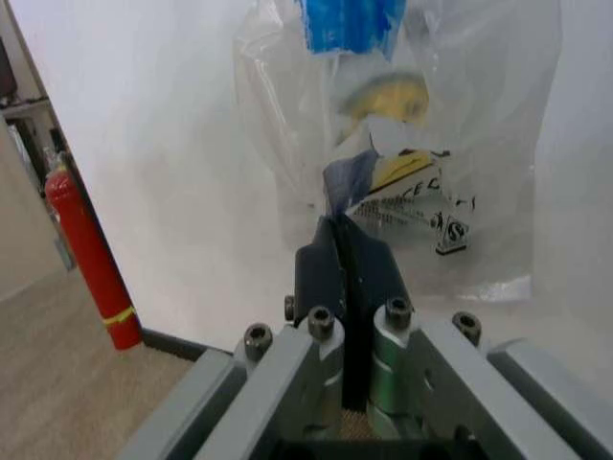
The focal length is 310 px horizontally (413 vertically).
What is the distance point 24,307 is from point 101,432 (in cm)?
103.8

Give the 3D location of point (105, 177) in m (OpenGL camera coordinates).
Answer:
(-0.469, 0.096, -0.739)

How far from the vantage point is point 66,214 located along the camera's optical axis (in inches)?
32.87

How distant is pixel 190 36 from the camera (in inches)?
19.33

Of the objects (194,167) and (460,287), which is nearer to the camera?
(460,287)

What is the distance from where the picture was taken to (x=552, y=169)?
333 millimetres

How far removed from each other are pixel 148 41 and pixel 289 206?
0.327 metres

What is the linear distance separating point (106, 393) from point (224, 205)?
0.584 m

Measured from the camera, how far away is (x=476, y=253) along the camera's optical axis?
1.250 feet

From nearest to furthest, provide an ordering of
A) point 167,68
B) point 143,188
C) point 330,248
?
point 330,248
point 167,68
point 143,188

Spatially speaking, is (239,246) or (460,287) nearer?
(460,287)

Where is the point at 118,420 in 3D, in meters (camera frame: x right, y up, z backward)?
(-0.445, -0.343, -0.747)

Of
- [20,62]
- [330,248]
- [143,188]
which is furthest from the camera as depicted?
[20,62]

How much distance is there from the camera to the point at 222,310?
702mm

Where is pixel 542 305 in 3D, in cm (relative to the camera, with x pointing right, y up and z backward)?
(30.0, -6.9, -38.3)

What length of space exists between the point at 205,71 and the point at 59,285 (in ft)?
4.879

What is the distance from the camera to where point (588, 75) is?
0.297 meters

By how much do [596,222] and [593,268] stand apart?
43 mm

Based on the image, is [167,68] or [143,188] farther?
[143,188]

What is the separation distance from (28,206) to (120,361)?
1135 mm

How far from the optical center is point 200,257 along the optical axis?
673 mm

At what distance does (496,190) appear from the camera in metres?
0.351

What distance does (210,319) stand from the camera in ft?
2.422
